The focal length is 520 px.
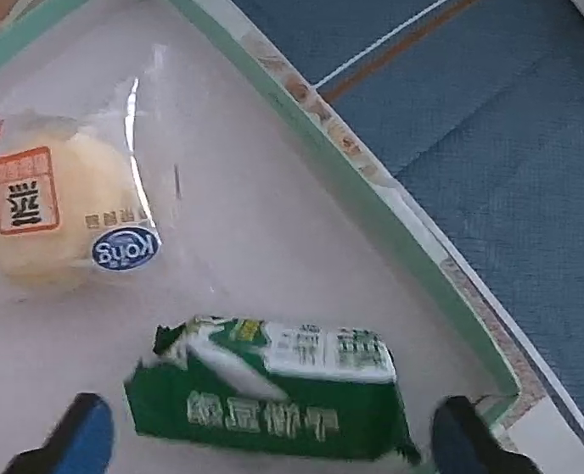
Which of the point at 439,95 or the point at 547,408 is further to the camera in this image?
the point at 439,95

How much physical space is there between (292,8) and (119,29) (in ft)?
0.255

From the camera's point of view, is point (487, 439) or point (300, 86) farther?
point (300, 86)

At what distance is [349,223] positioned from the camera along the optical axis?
181 millimetres

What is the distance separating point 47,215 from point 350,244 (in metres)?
0.100

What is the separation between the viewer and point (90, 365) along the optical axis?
0.570 ft

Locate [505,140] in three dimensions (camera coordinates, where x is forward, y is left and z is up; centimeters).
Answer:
(18.9, -8.3, 3.8)

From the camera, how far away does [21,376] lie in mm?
174

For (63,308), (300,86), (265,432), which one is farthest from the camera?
(300,86)

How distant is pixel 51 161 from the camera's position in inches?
5.54

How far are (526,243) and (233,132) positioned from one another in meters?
0.117

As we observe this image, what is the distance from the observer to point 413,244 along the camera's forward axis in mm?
153

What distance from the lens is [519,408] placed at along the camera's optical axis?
161 mm

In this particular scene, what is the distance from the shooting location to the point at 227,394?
12.9cm

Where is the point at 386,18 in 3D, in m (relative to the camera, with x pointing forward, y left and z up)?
(0.208, -0.041, 0.094)

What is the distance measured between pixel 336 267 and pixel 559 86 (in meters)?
0.125

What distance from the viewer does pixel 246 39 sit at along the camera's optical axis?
8.26 inches

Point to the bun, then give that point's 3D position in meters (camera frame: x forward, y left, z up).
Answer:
(53, 206), at (0.142, 0.070, 0.010)
